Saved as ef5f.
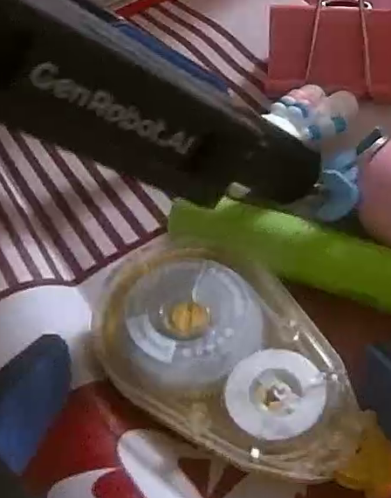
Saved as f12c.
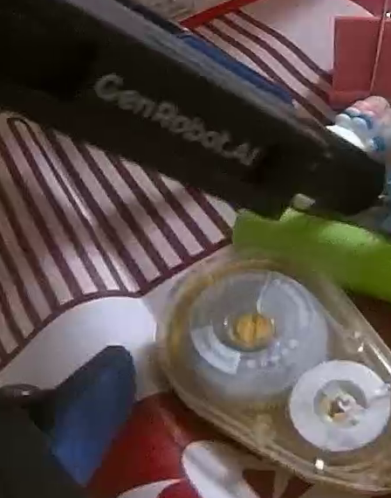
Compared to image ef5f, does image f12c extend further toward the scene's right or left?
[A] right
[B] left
B

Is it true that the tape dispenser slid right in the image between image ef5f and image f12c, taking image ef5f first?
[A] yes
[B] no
A

